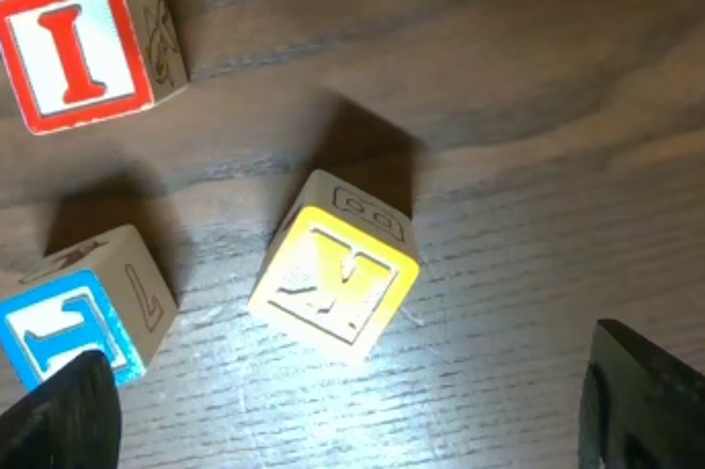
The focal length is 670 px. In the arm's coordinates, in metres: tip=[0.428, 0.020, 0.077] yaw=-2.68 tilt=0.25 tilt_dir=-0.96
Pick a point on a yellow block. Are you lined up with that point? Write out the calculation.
Yellow block: pixel (341, 277)
Spot straight below the gripper: (342, 258)
Offset right in the image ≈ 0.000 m
Offset up in the image ≈ -0.004 m
Image right, in the arm's axes = (cos(yaw), sin(yaw)) = (cos(-2.68), sin(-2.68)) = (-0.895, -0.445)
Image up, in the arm's axes = (-sin(yaw), cos(yaw)) = (0.445, -0.895)
Move = offset right × image right + offset up × image up = 0.000 × (-0.895, -0.445) + (-0.004) × (0.445, -0.895) = (-0.002, 0.004) m
Target = tip + move = (0.428, 0.020) + (-0.002, 0.004) = (0.426, 0.024) m
Distance to move = √((-0.002)² + 0.004²) = 0.004 m
Lined up (within 0.02 m)? 0.004 < 0.02, so yes
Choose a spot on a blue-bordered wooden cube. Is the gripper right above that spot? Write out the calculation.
Blue-bordered wooden cube: pixel (95, 304)
Spot straight below the gripper: (342, 258)
Offset right in the image ≈ -0.058 m
Offset up in the image ≈ -0.013 m
Image right, in the arm's axes = (cos(yaw), sin(yaw)) = (cos(-2.68), sin(-2.68)) = (-0.895, -0.445)
Image up, in the arm's axes = (-sin(yaw), cos(yaw)) = (0.445, -0.895)
Move = offset right × image right + offset up × image up = -0.058 × (-0.895, -0.445) + (-0.013) × (0.445, -0.895) = (0.046, 0.037) m
Target = tip + move = (0.428, 0.020) + (0.046, 0.037) = (0.474, 0.057) m
Distance to move = √(0.046² + 0.037²) = 0.059 m
Lined up (within 0.02 m)? 0.059 ≥ 0.02, so no
